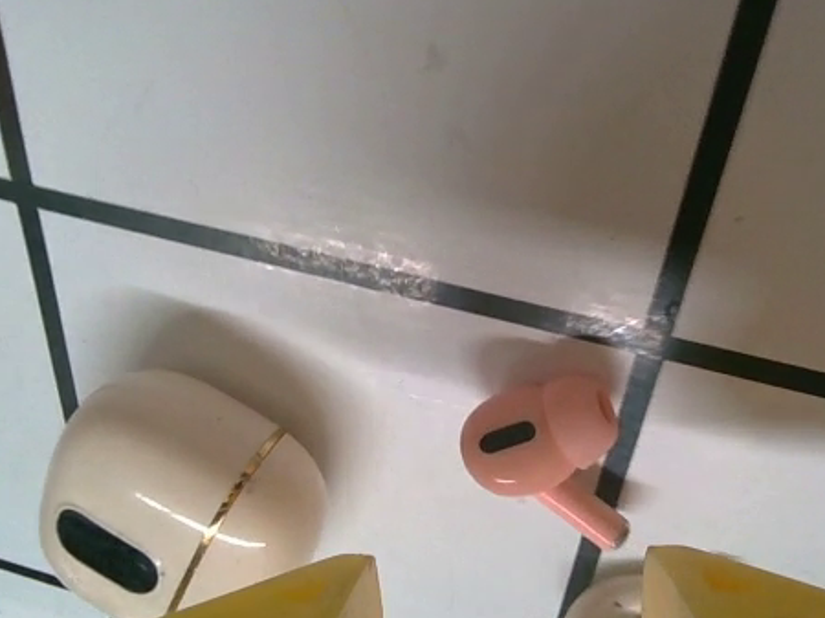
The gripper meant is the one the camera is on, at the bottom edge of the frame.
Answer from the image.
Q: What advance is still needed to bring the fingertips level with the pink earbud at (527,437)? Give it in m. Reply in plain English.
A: The axial distance from the jaws to the pink earbud at (527,437) is 0.016 metres.
